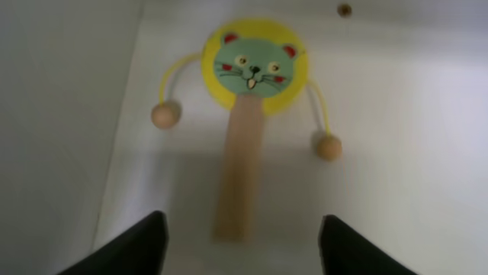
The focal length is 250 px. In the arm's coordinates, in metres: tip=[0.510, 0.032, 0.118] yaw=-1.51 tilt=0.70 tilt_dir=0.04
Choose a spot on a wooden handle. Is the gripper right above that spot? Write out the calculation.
Wooden handle: pixel (238, 176)
Spot straight below the gripper: (243, 214)
Error right in the image ≈ -0.002 m
Error up in the image ≈ 0.017 m
Image right, in the arm's axes = (cos(yaw), sin(yaw)) = (cos(-1.51), sin(-1.51)) = (0.061, -0.998)
Image up, in the arm's axes = (-sin(yaw), cos(yaw)) = (0.998, 0.061)
Move = error right * image right + error up * image up = -0.002 * (0.061, -0.998) + 0.017 * (0.998, 0.061) = (0.017, 0.003) m
New position = tip + move = (0.510, 0.032) + (0.017, 0.003) = (0.527, 0.035) m
Distance to move = sqrt(0.017^2 + 0.003^2) = 0.017 m
Lined up (within 0.02 m)? 0.017 < 0.02, so yes
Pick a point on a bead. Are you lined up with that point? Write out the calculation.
Bead: pixel (165, 115)
Spot straight below the gripper: (243, 214)
Error right in the image ≈ -0.036 m
Error up in the image ≈ 0.043 m
Image right, in the arm's axes = (cos(yaw), sin(yaw)) = (cos(-1.51), sin(-1.51)) = (0.061, -0.998)
Image up, in the arm's axes = (-sin(yaw), cos(yaw)) = (0.998, 0.061)
Move = error right * image right + error up * image up = -0.036 * (0.061, -0.998) + 0.043 * (0.998, 0.061) = (0.041, 0.039) m
New position = tip + move = (0.510, 0.032) + (0.041, 0.039) = (0.551, 0.071) m
Distance to move = sqrt(0.041^2 + 0.039^2) = 0.057 m
Lined up (within 0.02 m)? 0.057 >= 0.02, so no
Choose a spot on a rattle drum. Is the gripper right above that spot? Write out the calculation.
Rattle drum: pixel (248, 99)
Spot straight below the gripper: (243, 214)
Error right in the image ≈ 0.001 m
Error up in the image ≈ 0.053 m
Image right, in the arm's axes = (cos(yaw), sin(yaw)) = (cos(-1.51), sin(-1.51)) = (0.061, -0.998)
Image up, in the arm's axes = (-sin(yaw), cos(yaw)) = (0.998, 0.061)
Move = error right * image right + error up * image up = 0.001 * (0.061, -0.998) + 0.053 * (0.998, 0.061) = (0.053, 0.002) m
New position = tip + move = (0.510, 0.032) + (0.053, 0.002) = (0.563, 0.034) m
Distance to move = sqrt(0.053^2 + 0.002^2) = 0.053 m
Lined up (within 0.02 m)? 0.053 >= 0.02, so no
